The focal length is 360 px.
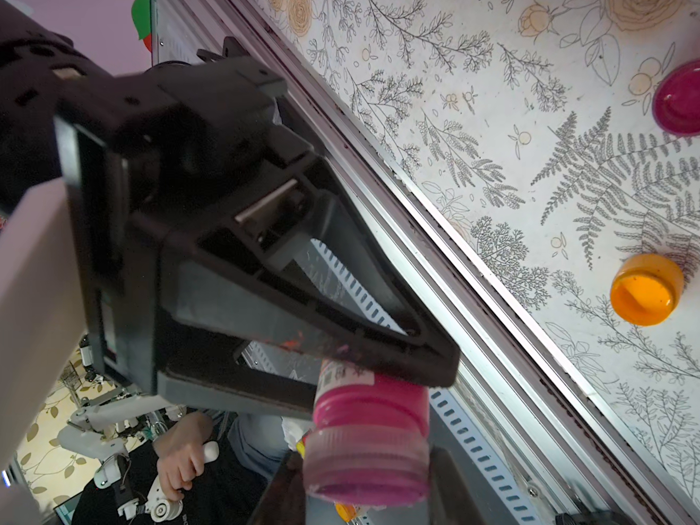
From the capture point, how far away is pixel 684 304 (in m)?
0.212

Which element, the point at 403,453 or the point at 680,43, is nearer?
the point at 403,453

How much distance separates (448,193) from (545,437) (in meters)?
0.221

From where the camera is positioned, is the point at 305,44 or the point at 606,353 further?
the point at 305,44

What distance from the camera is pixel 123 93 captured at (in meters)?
0.078

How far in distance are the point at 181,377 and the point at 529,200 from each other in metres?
0.250

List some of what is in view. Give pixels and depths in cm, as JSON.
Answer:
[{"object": "pink disc", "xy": [697, 96], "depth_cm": 16.0}, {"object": "lid", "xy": [365, 460], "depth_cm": 8.3}]

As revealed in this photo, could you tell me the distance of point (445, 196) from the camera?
312mm

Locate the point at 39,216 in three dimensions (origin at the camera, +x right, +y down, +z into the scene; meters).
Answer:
(-0.068, -0.009, 0.082)

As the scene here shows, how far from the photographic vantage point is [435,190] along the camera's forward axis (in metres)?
0.318

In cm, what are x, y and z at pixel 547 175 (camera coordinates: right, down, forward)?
(13.9, -5.6, 24.6)

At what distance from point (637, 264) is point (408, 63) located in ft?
0.713

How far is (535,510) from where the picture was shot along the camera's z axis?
346mm

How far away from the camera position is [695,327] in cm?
21.1

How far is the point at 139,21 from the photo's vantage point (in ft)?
1.919

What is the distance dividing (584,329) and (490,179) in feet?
0.419

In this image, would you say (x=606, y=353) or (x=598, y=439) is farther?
(x=598, y=439)

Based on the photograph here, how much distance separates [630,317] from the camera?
206mm
